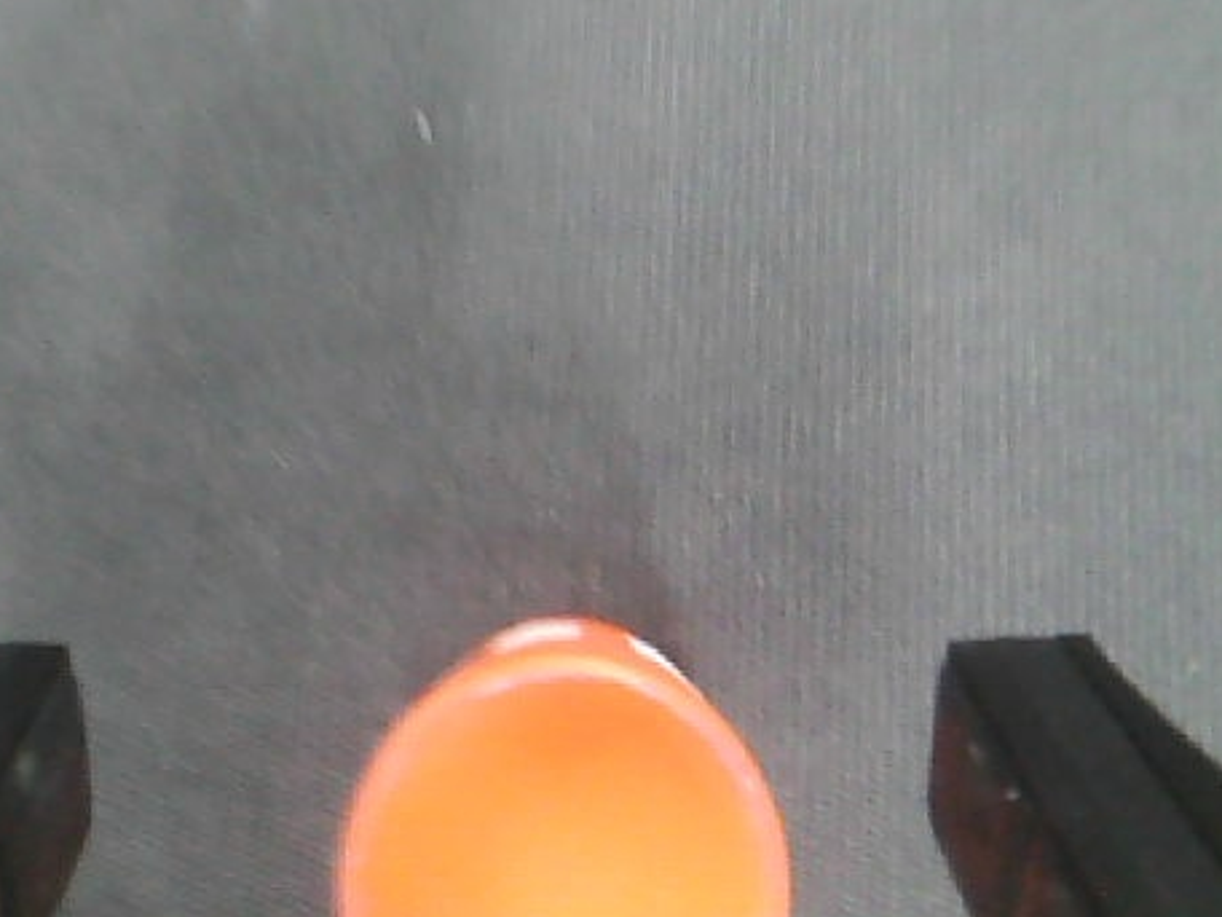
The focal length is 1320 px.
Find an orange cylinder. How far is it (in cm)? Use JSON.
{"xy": [566, 859], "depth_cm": 13.8}
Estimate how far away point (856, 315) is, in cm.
21.4
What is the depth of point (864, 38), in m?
0.222
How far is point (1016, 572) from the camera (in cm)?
20.5
